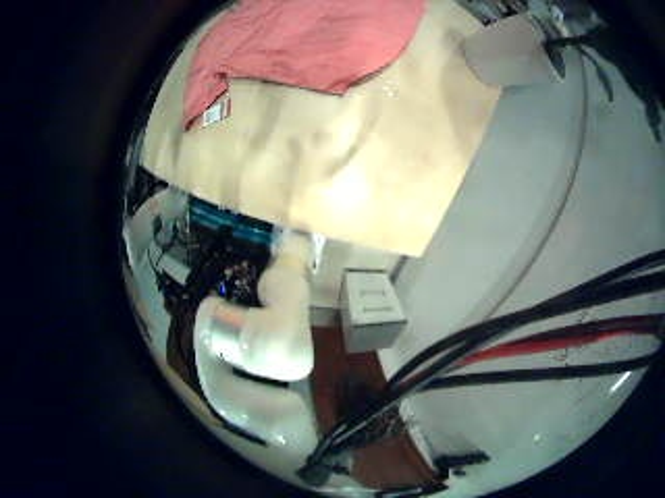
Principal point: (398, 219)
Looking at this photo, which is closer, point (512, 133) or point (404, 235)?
point (404, 235)

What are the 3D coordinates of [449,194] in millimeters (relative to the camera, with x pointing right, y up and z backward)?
(141, 69, -413)

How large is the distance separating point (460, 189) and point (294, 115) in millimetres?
920

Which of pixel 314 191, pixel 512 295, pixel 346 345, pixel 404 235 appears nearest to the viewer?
pixel 314 191

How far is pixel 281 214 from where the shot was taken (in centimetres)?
28.8

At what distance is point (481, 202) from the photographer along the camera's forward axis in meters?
0.798

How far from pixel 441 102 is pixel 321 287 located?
1505 millimetres

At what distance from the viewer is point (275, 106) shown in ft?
0.653

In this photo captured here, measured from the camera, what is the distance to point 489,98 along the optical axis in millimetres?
327

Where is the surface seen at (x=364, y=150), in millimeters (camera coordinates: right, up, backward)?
(-69, 140, -297)

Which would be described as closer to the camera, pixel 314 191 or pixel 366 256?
pixel 314 191

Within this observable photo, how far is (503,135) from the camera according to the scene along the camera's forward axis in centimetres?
71.7

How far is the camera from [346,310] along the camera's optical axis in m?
1.012

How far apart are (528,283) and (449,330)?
52.6 centimetres

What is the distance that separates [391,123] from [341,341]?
5.242 ft

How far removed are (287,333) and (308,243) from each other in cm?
21.3

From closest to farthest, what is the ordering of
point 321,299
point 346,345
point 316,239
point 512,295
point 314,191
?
point 314,191, point 316,239, point 512,295, point 346,345, point 321,299

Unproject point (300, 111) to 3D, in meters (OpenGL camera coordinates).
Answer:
(-0.184, 0.203, -0.222)

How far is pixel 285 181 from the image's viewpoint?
10.48 inches

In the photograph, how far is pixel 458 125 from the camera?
33.7 centimetres

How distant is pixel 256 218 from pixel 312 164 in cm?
22.1

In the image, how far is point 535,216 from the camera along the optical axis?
0.550 m

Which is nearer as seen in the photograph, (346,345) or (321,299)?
(346,345)
